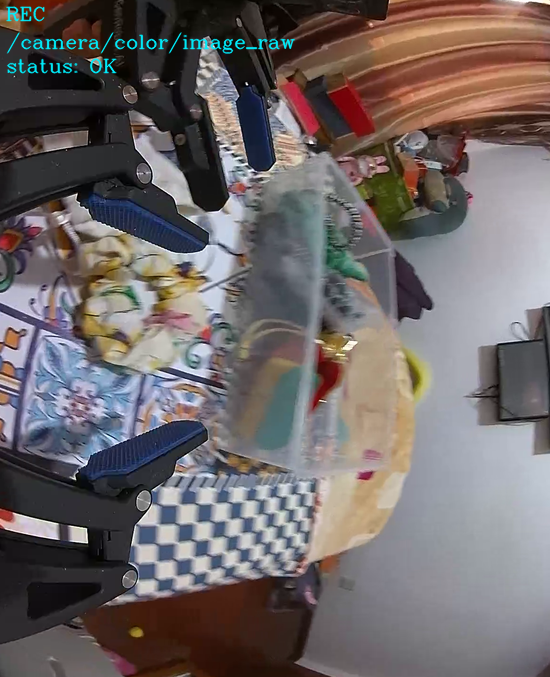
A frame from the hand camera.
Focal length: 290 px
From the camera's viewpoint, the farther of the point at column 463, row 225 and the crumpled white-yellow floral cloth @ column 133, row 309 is the point at column 463, row 225.
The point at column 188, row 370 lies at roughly 185 mm from the camera.
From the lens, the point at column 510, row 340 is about 1180 mm away.
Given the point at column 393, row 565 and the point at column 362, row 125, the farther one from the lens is the point at column 393, row 565.
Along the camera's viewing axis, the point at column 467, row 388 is 1273 mm out.
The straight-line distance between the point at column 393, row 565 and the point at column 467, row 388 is 1059 mm.
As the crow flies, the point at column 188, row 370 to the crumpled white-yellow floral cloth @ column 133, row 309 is 61 mm.
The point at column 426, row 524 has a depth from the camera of 1158 mm.
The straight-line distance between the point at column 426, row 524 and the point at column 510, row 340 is 1064 mm.
